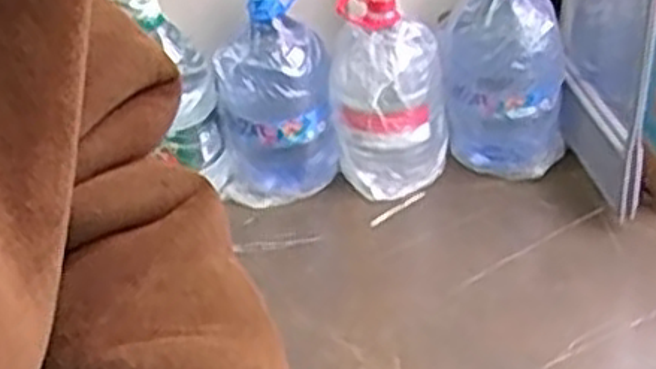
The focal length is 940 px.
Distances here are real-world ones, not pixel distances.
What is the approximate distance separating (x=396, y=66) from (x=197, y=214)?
1.47 metres

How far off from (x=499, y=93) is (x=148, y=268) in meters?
1.62

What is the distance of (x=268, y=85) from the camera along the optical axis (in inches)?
72.77

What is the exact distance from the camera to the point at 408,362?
1.64 m

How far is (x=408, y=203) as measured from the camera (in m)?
1.89

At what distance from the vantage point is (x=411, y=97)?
6.033 feet

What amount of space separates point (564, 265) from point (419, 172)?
14.30 inches

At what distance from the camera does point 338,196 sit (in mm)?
2024

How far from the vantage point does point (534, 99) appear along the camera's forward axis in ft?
6.19

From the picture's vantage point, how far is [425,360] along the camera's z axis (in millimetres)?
1637

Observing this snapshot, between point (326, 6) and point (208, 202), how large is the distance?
1535 mm

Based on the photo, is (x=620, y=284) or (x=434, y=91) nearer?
(x=620, y=284)

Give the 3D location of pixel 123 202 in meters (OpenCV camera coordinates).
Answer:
(-0.077, 0.007, 0.355)

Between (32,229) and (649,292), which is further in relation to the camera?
(649,292)

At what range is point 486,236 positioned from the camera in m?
1.90

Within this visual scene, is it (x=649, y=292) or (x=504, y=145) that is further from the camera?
(x=504, y=145)

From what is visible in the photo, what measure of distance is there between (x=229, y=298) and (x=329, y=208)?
163.5 centimetres

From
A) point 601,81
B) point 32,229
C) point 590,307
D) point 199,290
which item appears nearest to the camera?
point 32,229

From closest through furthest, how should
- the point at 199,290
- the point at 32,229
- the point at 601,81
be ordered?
the point at 32,229 < the point at 199,290 < the point at 601,81

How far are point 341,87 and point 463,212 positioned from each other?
0.36 metres

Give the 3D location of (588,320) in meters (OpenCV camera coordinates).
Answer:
(0.458, 0.240, 1.645)

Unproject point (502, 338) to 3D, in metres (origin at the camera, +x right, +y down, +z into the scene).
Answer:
(0.309, 0.272, 1.651)

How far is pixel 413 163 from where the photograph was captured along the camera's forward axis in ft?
6.36
